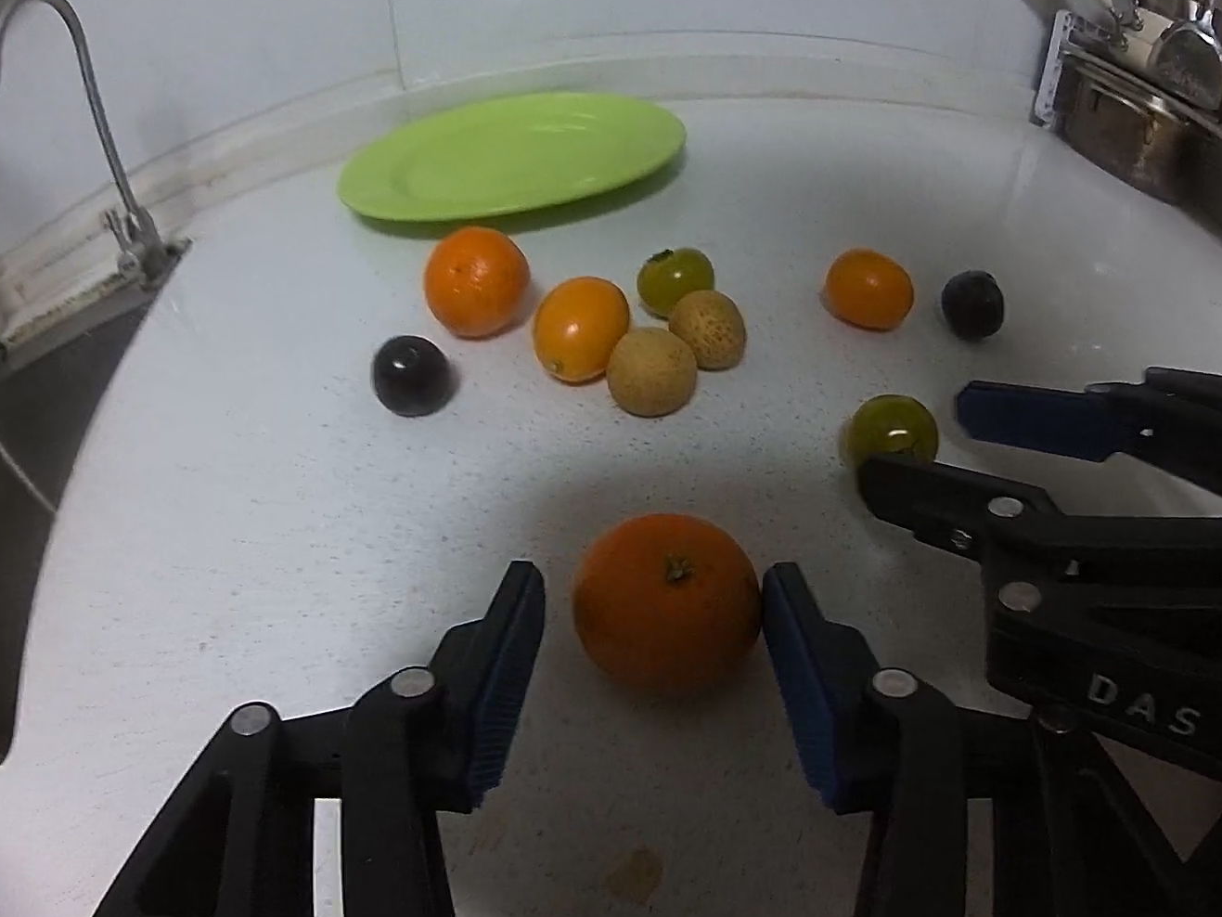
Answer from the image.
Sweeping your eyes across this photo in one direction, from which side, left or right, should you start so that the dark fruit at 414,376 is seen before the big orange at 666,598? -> left
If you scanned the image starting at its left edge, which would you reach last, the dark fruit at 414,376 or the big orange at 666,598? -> the big orange
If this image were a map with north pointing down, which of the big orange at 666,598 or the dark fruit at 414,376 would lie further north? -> the big orange
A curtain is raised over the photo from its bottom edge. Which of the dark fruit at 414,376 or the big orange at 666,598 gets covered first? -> the big orange
